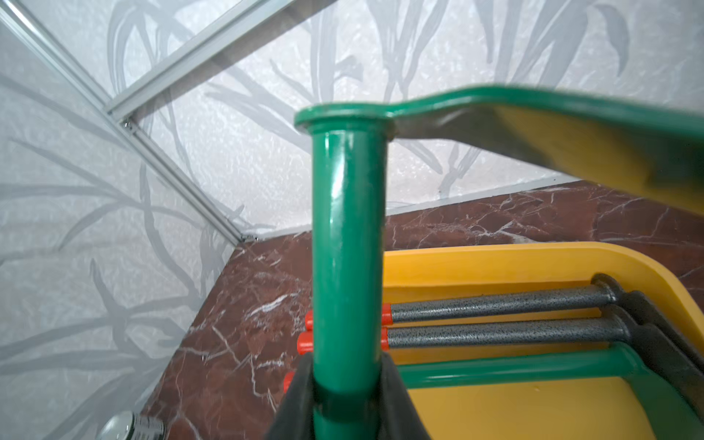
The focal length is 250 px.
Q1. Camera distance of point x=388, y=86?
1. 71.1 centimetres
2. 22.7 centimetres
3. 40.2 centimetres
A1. 3

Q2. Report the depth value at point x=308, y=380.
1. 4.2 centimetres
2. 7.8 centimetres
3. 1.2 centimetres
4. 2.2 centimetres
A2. 2

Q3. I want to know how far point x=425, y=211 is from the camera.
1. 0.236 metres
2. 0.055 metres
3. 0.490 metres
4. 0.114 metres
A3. 3

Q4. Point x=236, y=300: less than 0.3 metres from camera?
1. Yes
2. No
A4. 2

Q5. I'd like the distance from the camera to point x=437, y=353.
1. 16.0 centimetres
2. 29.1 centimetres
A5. 2

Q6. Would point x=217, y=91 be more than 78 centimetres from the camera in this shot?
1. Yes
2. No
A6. 2

